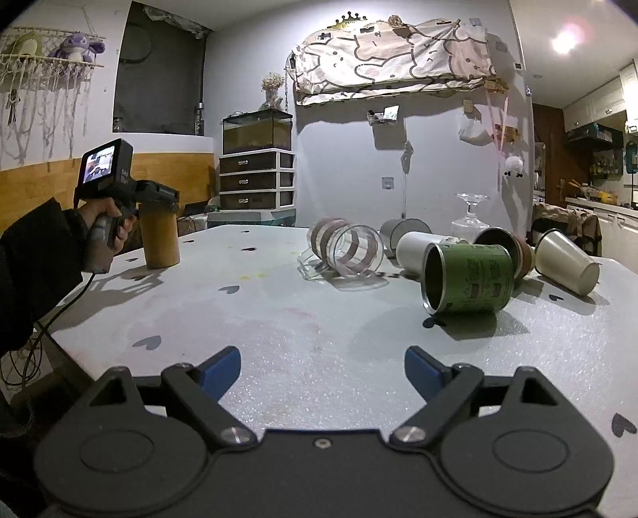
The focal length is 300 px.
Comparing the green printed tin cup at [466, 277] and the white paper cup at [566, 262], the smaller distance from the camera belongs to the green printed tin cup.
Measured from the camera, the closer of the white table at [279, 318] and pixel [482, 173] is the white table at [279, 318].
Pixel [445, 51] has a depth from the camera of 937 millimetres.
